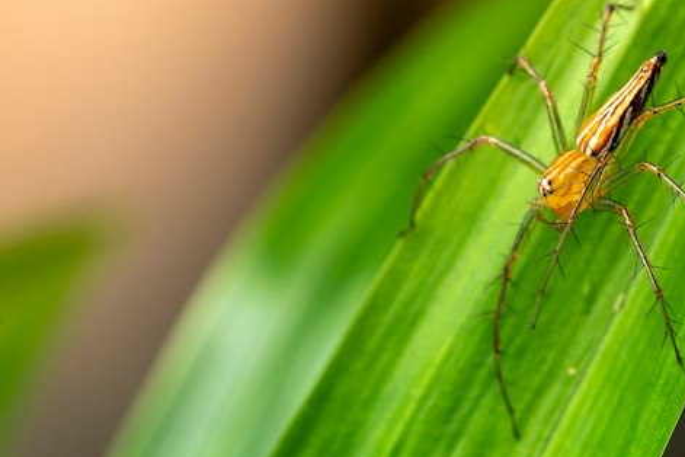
Question: Please tell me the depth of the spider as seen from the camera. In centimetres, please. A rough figure will do.
Answer: Roughly 7 cm

Question: Measure pixel (313, 223) to pixel (547, 246), straight line. In centimetres, please. A rough figure will do.
Answer: Roughly 2 cm

Question: Distance between pixel (659, 201) and pixel (268, 318) please
In centimetres, please. A rough figure will do.
Answer: Roughly 3 cm

